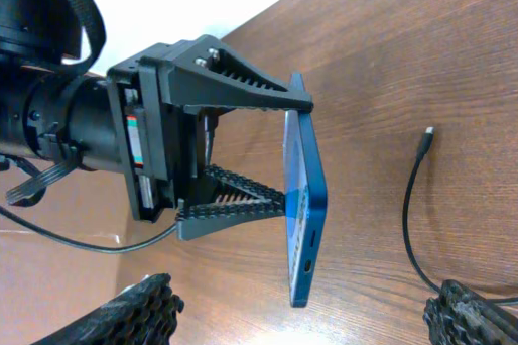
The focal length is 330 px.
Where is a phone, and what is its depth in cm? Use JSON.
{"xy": [305, 188], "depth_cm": 13.1}
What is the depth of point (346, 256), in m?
0.340
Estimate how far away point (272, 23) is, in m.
0.528
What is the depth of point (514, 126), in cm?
24.9
